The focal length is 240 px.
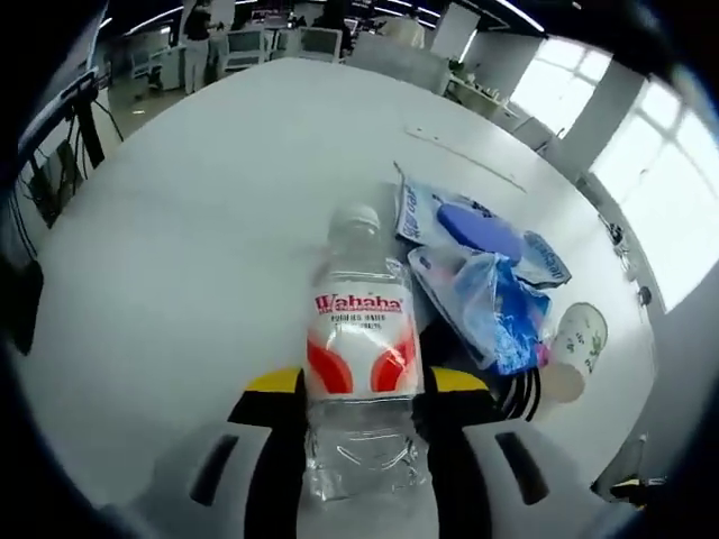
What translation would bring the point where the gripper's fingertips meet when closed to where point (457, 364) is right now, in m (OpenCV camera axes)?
(0.068, 0.019, 0.027)

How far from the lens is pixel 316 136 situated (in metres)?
0.268

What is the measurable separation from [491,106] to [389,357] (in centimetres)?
356.7

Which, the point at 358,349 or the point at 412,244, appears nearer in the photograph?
the point at 358,349

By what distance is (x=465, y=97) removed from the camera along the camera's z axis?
2.833 metres

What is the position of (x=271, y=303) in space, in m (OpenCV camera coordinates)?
(-0.061, 0.023, 0.141)

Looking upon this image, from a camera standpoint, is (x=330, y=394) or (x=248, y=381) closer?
(x=330, y=394)

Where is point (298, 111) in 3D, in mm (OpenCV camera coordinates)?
(-107, -243, 303)

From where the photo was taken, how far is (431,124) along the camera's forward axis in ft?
1.423

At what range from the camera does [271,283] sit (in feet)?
0.486

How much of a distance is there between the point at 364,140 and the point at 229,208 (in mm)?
206

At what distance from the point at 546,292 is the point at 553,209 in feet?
1.114

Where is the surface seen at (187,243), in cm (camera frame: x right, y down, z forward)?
(-13.6, -1.8, 14.1)

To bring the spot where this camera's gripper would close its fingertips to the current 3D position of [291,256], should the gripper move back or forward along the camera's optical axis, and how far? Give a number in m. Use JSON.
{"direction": "forward", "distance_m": 0.039}

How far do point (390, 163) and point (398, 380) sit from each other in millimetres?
258

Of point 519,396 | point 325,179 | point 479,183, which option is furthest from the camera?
point 479,183

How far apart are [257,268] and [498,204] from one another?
0.332m

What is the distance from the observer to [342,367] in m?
0.086

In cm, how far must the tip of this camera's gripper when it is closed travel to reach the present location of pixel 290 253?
9.0

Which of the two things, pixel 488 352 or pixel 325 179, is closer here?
pixel 488 352

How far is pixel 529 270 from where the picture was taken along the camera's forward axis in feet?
0.677

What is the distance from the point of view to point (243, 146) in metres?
0.221

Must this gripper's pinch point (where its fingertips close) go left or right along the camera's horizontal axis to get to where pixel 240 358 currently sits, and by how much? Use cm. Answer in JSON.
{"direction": "left", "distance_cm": 7.0}

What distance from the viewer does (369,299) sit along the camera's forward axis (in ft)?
0.334

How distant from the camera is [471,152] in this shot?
408 millimetres

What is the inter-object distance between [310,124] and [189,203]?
208mm

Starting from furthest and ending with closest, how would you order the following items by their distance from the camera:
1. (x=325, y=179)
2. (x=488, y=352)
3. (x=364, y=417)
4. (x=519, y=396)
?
(x=325, y=179), (x=519, y=396), (x=488, y=352), (x=364, y=417)
